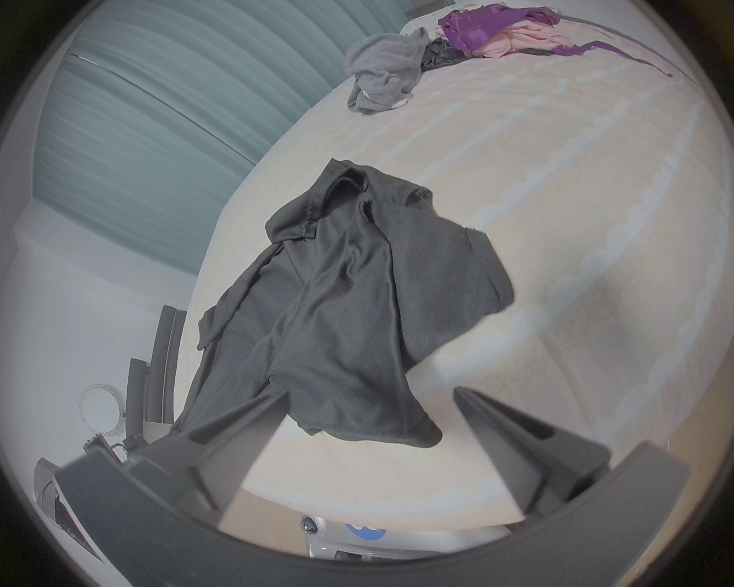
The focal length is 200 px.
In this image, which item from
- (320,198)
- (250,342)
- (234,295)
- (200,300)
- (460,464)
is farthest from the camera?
(200,300)

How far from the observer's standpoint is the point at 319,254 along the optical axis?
8.11 inches

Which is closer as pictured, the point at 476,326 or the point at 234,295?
the point at 476,326

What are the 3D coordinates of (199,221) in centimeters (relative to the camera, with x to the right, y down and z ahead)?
(-156.0, -67.6, 144.6)

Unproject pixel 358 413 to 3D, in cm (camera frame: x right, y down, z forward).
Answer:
(-0.5, 7.2, 10.8)

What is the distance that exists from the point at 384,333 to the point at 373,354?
0.048 feet

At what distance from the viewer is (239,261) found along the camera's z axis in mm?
395

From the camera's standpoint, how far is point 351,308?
5.40 inches

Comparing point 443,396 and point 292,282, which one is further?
point 292,282

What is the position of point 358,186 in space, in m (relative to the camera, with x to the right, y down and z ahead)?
(-0.009, -0.117, 0.199)

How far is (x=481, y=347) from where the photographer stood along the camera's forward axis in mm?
102

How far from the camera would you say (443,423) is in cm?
9.9

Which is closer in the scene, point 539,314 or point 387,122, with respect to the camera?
point 539,314

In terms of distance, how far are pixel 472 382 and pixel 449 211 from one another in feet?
0.41

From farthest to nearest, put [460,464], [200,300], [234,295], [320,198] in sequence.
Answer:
[200,300], [234,295], [320,198], [460,464]

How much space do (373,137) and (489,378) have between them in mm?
328

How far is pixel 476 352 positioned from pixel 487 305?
28mm

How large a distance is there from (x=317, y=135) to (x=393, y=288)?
52.1 cm

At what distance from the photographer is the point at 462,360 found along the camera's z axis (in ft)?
0.35

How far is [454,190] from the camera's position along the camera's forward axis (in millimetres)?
146

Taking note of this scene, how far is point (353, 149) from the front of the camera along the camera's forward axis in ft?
0.88

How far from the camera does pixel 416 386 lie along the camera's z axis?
0.380ft

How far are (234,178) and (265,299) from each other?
5.415ft
